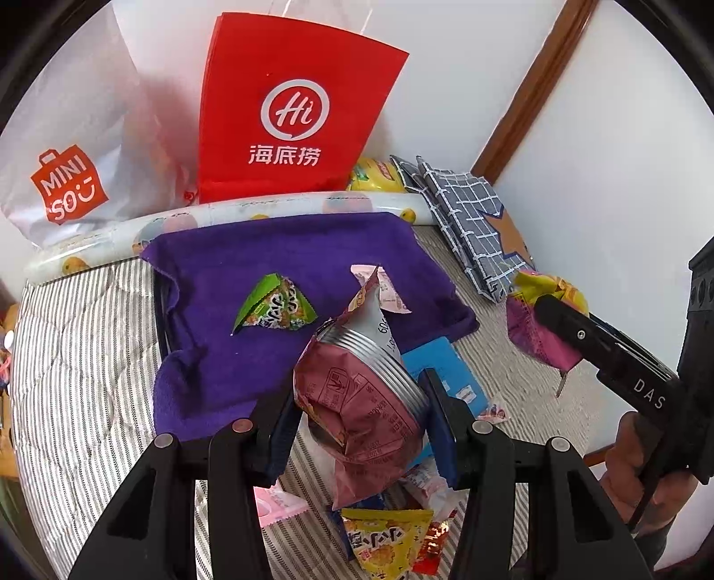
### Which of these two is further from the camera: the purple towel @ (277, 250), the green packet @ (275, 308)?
The purple towel is further away.

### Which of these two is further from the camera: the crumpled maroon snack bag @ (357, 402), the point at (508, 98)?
The point at (508, 98) is further away.

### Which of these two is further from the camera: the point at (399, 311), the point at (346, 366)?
The point at (399, 311) is further away.

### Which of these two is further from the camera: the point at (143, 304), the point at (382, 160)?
The point at (382, 160) is further away.

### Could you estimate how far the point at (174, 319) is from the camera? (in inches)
8.4 inches.

